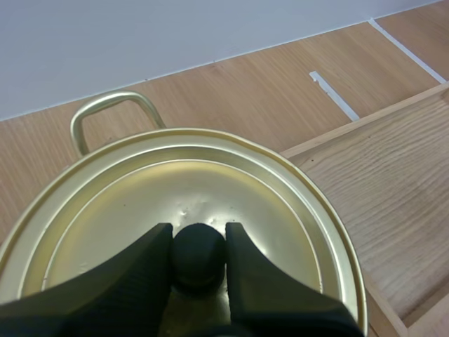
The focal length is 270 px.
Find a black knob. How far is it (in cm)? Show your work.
Position in the image: (199, 251)
Endpoints: (198, 223), (198, 295)
Apparent span = 295 - 223 = 72 px
Actual span: about 2.9 cm
Distance from the camera = focal length * actual span / apparent span = 270 * 2.9 / 72 = 10.9 cm
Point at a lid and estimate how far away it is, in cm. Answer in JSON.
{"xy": [126, 203], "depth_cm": 13.8}
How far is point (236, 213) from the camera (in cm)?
14.8
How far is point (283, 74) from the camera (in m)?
0.306
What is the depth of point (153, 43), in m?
0.258
